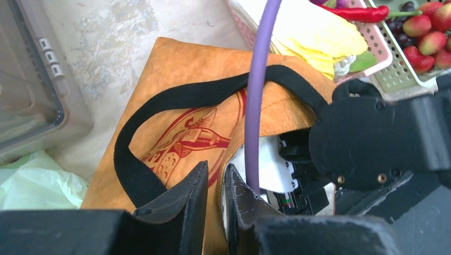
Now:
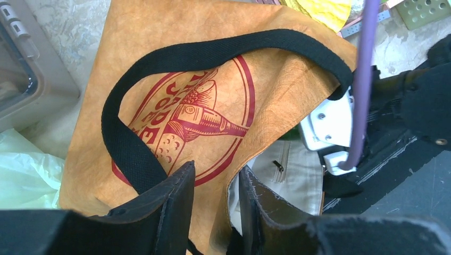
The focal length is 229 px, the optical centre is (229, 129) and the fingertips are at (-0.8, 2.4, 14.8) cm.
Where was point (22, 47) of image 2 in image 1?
[57, 85]
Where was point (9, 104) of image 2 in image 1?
[37, 132]
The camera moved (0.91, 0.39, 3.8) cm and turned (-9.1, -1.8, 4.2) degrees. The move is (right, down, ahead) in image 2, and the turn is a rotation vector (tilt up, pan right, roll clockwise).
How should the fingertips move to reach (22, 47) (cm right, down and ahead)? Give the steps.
In image 1: (57, 85)
Lens distortion: small
Without the rotation = (57, 85) rotated by (9.1, 1.8, -4.2) degrees = (57, 60)
Parallax in x = 57 - 22 = 35 px
Pixels from centre = 57 - 229 = -172 px
Depth = (focal length × move right - pixels from centre × move ahead) / parallax = (229 × 0.91 - (-172) × 3.8) / 35 = (208.39 - (-653.6)) / 35 = 861.99 / 35 = 24.6 cm
Right of the camera ≈ -22.5 cm
Down from the camera ≈ -8.9 cm
From the fingertips = (right, down, depth) - fingertips = (-22.5, -8.9, 24.6) - (-0.8, 2.4, 14.8) = (-21.7, -11.3, 9.8) cm
Would the fingertips close on that exact spot? no
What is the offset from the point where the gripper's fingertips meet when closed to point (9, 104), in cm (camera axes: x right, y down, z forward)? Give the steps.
In image 1: (37, 132)
Lens distortion: small
Without the rotation = (37, 132) rotated by (9.1, 1.8, -4.2) degrees = (47, 109)
Parallax in x = 47 - 9 = 38 px
Pixels from centre = 47 - 229 = -182 px
Depth = (focal length × move right - pixels from centre × move ahead) / parallax = (229 × 0.91 - (-182) × 3.8) / 38 = (208.39 - (-691.6)) / 38 = 899.99 / 38 = 23.7 cm
Right of the camera ≈ -23.1 cm
Down from the camera ≈ -2.6 cm
From the fingertips = (right, down, depth) - fingertips = (-23.1, -2.6, 23.7) - (-0.8, 2.4, 14.8) = (-22.3, -5.0, 8.9) cm
Would the fingertips close on that exact spot? no
